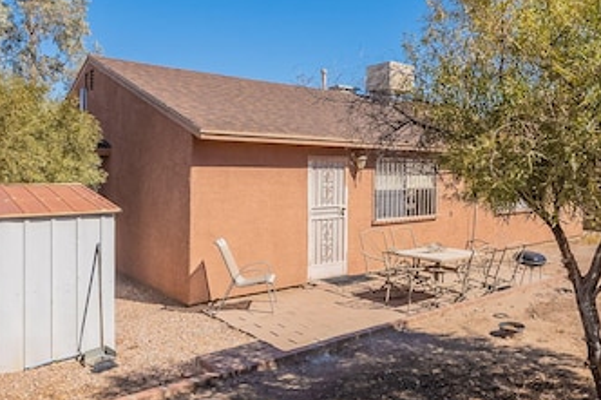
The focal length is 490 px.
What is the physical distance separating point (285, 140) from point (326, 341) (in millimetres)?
3855

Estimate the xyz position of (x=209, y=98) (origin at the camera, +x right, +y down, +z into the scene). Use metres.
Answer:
(-1.76, -2.08, 10.40)

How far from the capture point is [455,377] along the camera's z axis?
580 centimetres

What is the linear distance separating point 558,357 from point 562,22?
15.4 ft

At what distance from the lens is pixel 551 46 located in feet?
11.5

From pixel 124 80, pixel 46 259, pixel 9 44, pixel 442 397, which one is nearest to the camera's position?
pixel 442 397

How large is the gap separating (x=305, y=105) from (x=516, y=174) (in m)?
8.98

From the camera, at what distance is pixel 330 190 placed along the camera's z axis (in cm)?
1032

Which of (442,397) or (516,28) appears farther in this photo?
(442,397)

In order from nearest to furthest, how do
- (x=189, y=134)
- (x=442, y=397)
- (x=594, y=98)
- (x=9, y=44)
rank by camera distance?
(x=594, y=98), (x=442, y=397), (x=189, y=134), (x=9, y=44)

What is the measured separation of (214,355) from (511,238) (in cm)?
1017

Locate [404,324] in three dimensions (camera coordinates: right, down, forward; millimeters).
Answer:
(1656, 1925, 7595)

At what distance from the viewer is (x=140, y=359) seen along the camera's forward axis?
6687 millimetres

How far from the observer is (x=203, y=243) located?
895cm

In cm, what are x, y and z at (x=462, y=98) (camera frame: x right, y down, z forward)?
(143, -89, 410)

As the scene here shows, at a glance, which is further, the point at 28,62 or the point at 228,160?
the point at 28,62

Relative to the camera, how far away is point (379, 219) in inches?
437

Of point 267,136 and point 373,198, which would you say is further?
point 373,198

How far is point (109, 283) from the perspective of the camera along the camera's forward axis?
22.5 feet

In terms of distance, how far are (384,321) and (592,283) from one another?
3.98 metres

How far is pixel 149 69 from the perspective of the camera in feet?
38.2

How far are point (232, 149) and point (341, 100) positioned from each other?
17.4 feet

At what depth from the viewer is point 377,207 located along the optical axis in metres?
11.1
